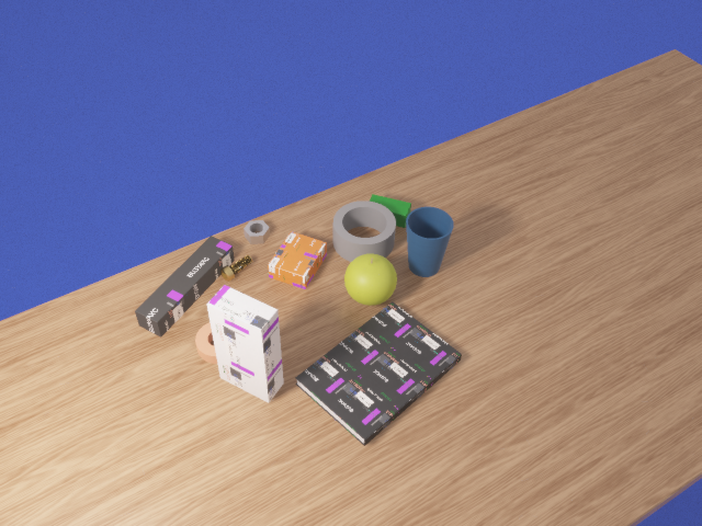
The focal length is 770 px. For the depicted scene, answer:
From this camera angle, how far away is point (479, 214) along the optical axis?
1.400m

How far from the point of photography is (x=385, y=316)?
121.2 centimetres

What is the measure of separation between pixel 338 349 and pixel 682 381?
522 millimetres

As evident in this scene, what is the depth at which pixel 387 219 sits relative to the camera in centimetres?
131.6

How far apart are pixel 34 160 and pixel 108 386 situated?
1722mm

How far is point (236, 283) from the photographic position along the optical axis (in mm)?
1275

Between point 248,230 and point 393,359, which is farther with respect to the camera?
point 248,230

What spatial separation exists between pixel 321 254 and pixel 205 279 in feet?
0.647

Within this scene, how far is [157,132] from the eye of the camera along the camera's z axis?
8.941 feet

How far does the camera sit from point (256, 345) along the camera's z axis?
3.362 feet

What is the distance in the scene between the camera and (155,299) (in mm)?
1197

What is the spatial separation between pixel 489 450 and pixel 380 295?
0.290 meters

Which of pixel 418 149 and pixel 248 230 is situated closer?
pixel 248 230

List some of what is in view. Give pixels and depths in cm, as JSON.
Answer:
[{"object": "nut", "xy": [253, 228], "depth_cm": 135.0}, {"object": "box", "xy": [247, 342], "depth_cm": 103.1}, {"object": "book", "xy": [377, 372], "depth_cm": 113.9}]

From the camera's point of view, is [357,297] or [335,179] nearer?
[357,297]

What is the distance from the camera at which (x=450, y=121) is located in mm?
2804

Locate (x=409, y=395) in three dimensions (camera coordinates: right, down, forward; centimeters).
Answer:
(8.5, 19.1, 111.3)

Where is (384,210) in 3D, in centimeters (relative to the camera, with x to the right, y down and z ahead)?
(5.8, -9.0, 133.1)
